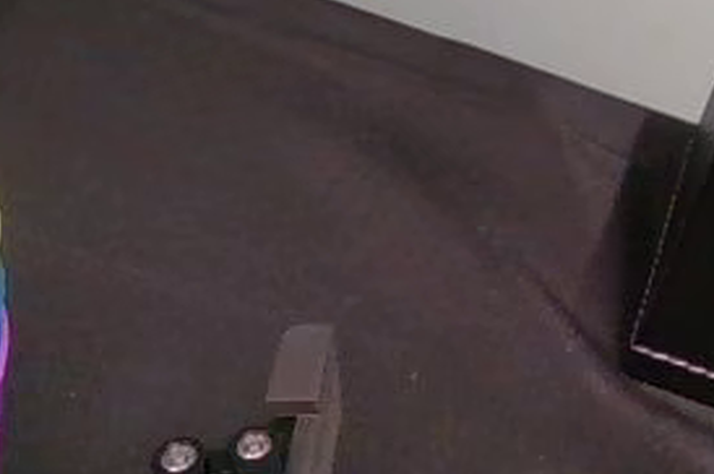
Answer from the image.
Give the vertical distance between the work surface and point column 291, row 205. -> Point column 291, row 205 is 0 cm above the work surface.
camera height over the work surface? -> The lens's height over the work surface is 21 cm.
